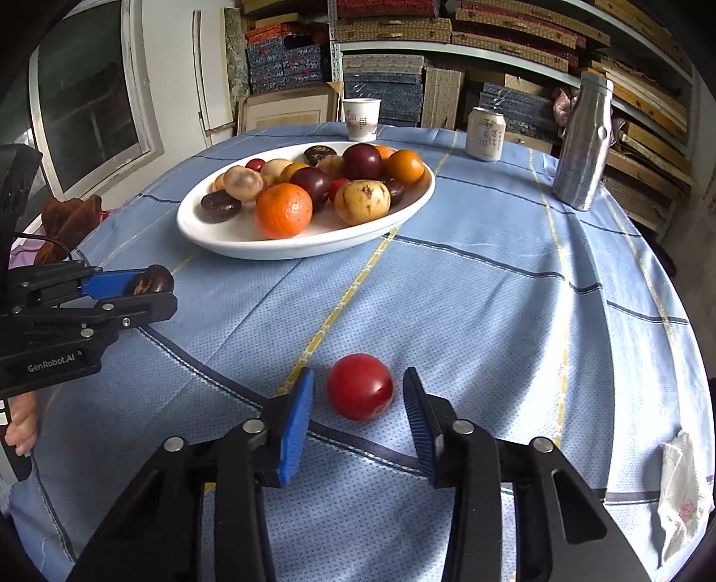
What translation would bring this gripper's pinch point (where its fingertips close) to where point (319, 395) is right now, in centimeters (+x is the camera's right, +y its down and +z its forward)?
(-2.2, 0.9, 0.4)

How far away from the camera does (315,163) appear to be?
11.97 inches

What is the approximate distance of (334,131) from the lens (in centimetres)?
51.1

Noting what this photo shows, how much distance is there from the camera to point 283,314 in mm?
171

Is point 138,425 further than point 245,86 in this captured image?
No

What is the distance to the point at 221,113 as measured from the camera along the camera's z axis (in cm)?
114.9

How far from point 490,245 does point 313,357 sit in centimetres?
17.4

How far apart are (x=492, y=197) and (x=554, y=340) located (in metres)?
0.209

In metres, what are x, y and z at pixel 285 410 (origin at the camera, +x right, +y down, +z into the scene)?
(-0.025, 0.035, 0.086)

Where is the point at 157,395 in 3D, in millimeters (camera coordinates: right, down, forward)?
(-122, 55, 127)

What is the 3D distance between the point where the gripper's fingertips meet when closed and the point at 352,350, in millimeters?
27

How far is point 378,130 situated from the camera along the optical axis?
497 millimetres

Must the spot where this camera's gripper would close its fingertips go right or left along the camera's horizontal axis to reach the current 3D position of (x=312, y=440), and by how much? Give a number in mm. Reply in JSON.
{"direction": "left", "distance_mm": 23}

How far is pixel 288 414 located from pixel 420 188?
220 mm

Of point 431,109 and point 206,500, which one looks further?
point 431,109

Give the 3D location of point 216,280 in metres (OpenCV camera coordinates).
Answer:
(-0.113, -0.020, 0.196)

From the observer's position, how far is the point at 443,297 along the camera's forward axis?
17.7 centimetres

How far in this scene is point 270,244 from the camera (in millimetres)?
159

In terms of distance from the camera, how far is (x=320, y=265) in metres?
0.201

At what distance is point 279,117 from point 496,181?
1.314 m

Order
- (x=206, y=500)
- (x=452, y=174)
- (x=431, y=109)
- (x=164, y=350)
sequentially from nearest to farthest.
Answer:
(x=206, y=500)
(x=164, y=350)
(x=452, y=174)
(x=431, y=109)

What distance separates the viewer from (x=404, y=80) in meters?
0.954

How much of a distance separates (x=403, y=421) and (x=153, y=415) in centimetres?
14.2

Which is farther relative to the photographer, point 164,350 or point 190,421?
point 164,350

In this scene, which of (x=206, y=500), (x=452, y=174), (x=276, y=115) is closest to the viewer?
(x=206, y=500)

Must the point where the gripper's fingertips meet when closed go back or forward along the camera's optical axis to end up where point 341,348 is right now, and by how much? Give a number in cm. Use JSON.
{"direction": "forward", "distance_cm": 2.4}

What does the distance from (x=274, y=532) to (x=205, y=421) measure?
67 millimetres
